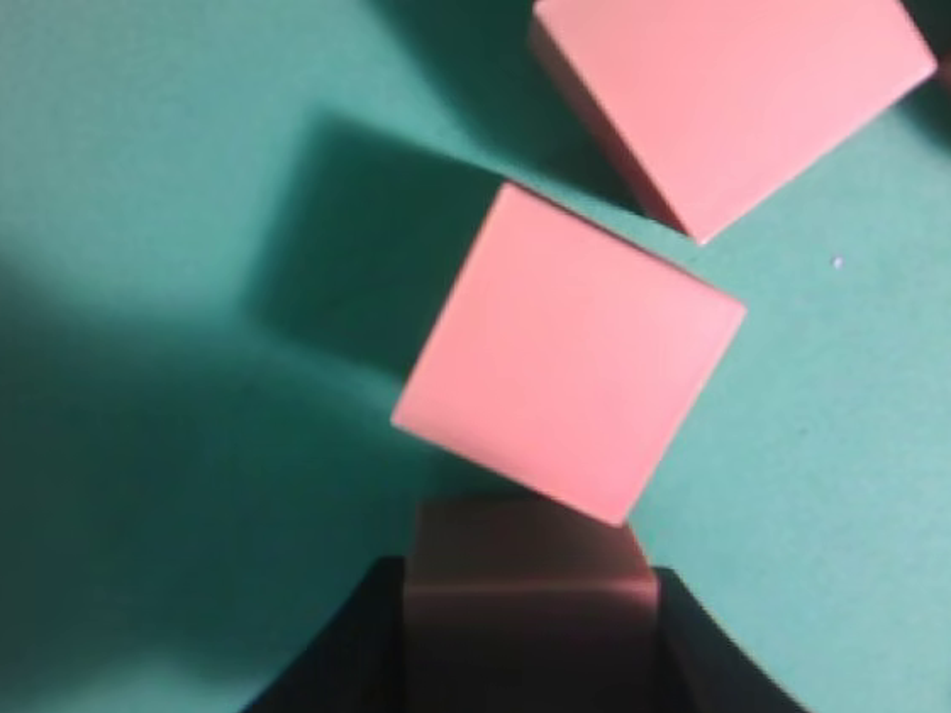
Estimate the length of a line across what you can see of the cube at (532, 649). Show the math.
True size ≈ 3.0 cm
Edge pixels: (405, 654), (654, 645)
Size in pixels = sqrt((654 - 405)^2 + (654 - 645)^2) = 249 px
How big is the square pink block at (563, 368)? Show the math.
True size ≈ 3.0 cm
Edge pixels: (509, 477), (627, 242)
Size in pixels = sqrt((627 - 509)^2 + (477 - 242)^2) = 263 px
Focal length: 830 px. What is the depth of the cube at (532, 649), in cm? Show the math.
Depth = focal length * true size / size in pixels = 830 * 3.0 / 249 = 10.0 cm
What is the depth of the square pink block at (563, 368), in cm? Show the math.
Depth = focal length * true size / size in pixels = 830 * 3.0 / 263 = 9.5 cm
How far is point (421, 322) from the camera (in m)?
0.121
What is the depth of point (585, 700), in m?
0.101
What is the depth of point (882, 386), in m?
0.127
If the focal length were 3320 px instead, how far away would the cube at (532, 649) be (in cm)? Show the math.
Depth = focal length * true size / size in pixels = 3320 * 3.0 / 249 = 40.0 cm
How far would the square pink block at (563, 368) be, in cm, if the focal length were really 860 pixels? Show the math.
Depth = focal length * true size / size in pixels = 860 * 3.0 / 263 = 9.8 cm
